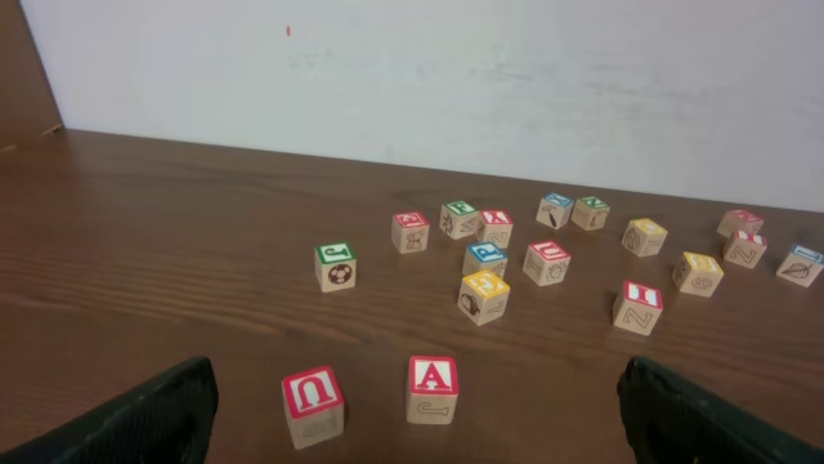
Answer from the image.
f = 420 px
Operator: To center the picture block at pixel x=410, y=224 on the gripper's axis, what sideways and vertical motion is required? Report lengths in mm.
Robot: The gripper should go 5 mm left and 105 mm down.
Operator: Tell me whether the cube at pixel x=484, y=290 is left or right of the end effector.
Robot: Going by the photo, right.
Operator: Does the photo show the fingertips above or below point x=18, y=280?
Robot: In the photo, the fingertips are below point x=18, y=280.
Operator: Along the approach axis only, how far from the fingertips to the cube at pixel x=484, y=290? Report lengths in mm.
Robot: Roughly 216 mm ahead of the tips.
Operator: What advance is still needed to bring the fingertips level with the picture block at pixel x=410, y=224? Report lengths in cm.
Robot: Around 30.8 cm to go.
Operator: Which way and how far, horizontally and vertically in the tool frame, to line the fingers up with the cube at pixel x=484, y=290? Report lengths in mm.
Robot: To line the gripper up with the cube at pixel x=484, y=290 in its own frame, it should move 57 mm right and 121 mm down.
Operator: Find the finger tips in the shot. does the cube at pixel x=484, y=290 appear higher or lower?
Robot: The cube at pixel x=484, y=290 is higher in the shot.
